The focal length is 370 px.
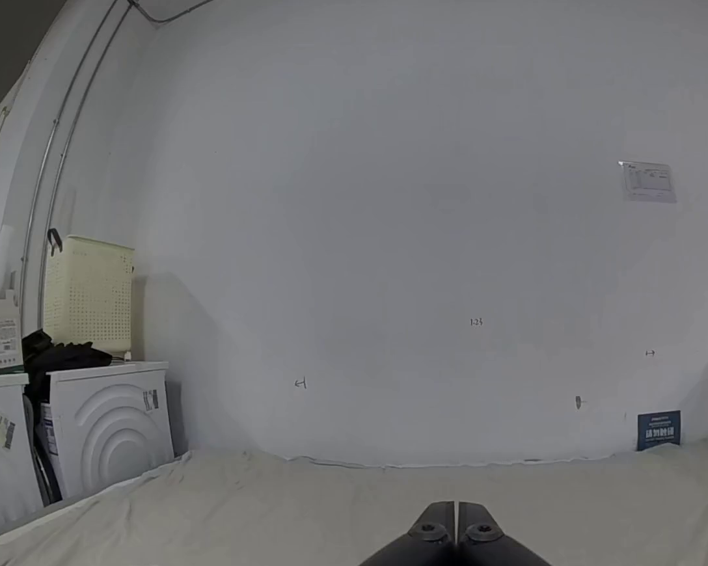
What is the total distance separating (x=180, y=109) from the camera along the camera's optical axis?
1.83 m

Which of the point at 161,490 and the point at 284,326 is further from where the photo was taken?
the point at 284,326

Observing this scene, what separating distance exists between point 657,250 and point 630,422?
62.1 cm

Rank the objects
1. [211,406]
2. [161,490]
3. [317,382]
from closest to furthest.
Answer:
[161,490]
[317,382]
[211,406]

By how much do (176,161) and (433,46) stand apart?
1306mm

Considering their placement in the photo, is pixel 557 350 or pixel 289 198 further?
pixel 289 198

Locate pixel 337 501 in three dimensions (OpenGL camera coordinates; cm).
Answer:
(-6.6, -51.6, -79.5)

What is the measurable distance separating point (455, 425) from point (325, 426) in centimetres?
46.7

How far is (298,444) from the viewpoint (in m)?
1.29

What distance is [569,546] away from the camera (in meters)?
0.45

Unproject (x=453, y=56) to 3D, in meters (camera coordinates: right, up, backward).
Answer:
(0.341, 0.955, -1.345)

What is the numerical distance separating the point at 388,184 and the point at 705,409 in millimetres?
1422

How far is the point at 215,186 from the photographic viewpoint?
1.61 meters

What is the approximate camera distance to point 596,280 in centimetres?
103.7

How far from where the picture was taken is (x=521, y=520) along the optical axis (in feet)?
1.93

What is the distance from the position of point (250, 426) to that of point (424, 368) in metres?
0.73

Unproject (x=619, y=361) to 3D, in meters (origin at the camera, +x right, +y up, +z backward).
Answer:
(0.853, -0.240, -0.967)

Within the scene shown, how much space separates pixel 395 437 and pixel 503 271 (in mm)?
669

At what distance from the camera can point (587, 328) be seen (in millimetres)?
1023

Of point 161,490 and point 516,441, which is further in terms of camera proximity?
point 516,441

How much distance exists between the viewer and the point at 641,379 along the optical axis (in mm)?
927

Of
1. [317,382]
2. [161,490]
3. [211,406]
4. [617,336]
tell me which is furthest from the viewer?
[211,406]

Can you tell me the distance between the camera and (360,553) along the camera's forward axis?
547mm
